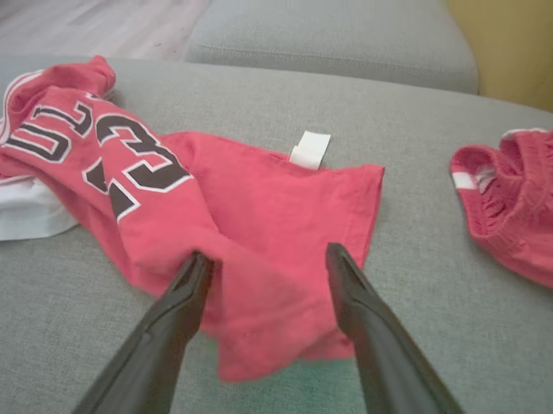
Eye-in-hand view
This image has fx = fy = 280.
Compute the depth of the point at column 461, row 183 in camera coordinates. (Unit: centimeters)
24.5
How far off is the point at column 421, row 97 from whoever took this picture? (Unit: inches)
13.9
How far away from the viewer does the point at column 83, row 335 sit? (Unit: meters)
0.162
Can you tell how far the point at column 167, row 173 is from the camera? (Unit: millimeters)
180
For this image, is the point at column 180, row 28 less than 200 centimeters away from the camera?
Yep
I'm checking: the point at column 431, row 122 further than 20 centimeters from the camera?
Yep
